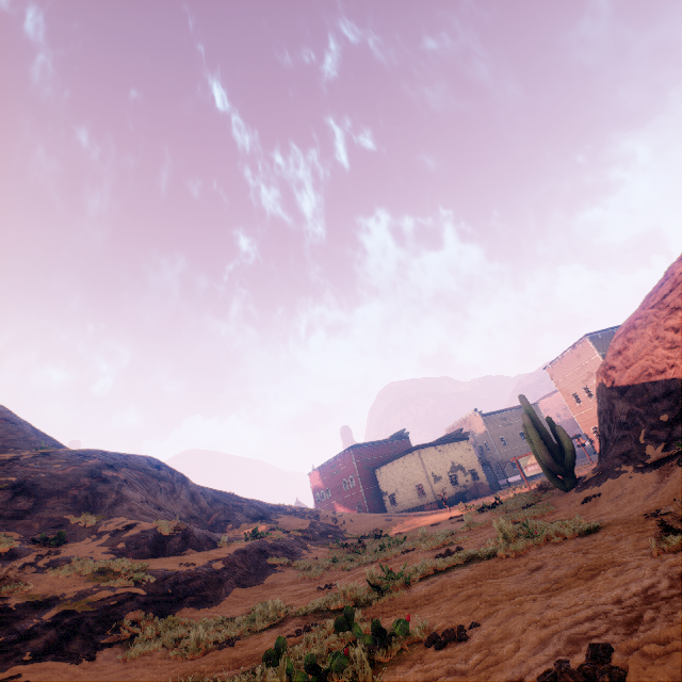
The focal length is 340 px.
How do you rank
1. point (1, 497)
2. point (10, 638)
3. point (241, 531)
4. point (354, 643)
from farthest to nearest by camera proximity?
point (241, 531) > point (1, 497) > point (10, 638) > point (354, 643)

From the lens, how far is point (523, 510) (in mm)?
11125

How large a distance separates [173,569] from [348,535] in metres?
18.5

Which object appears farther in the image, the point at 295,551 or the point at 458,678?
the point at 295,551

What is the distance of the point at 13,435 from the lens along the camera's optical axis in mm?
28094

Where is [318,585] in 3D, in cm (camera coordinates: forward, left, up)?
(970, 65, -696)

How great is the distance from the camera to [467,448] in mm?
47156

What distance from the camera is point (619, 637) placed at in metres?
2.24

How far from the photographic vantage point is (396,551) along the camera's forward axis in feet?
37.7

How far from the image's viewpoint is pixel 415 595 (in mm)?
5719

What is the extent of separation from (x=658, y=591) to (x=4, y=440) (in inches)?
1511

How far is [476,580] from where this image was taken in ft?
18.1

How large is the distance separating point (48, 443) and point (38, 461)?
47.4ft

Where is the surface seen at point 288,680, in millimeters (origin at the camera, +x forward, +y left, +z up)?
(3713, 574, -3695)

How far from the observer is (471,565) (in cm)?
666

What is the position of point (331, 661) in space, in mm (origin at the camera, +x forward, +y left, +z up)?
(3492, 93, -3279)

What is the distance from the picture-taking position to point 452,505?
41.0 metres

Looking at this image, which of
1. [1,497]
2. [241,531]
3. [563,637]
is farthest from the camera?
[241,531]

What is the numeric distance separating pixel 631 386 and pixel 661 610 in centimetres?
1305

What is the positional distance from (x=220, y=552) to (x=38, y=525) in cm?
725

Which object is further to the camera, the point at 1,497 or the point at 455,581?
the point at 1,497

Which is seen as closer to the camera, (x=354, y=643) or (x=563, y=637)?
(x=563, y=637)

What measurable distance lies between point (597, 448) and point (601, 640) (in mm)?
43221
